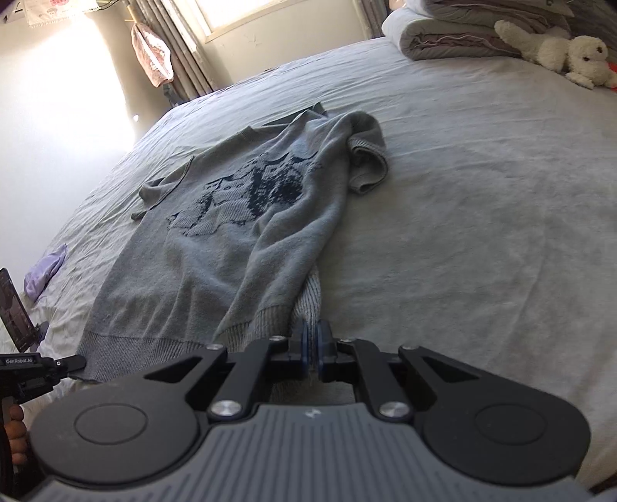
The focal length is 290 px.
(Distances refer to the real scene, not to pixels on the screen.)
[request] If I drew a straight line from the spot at (194, 381) to the spot at (475, 120), how long would it be? Answer in a sentence.
[reply] I'd say 431 mm.
[request] If I drew a straight line from the spot at (352, 39) to the spot at (111, 80), how long would it be? Answer in a sentence.
[reply] I'd say 2041 mm.
[request] If I drew a straight line from the spot at (553, 191) to the spot at (411, 317), how long would it be? Answer in a sentence.
[reply] I'd say 193 mm.
[request] Could you check which is nearer to the camera, the spot at (79, 277) or the spot at (475, 120)? Tell me briefly.
[reply] The spot at (475, 120), I think.
[request] depth of the spot at (411, 317)
Tell me briefly.
[reply] 182 mm, roughly.
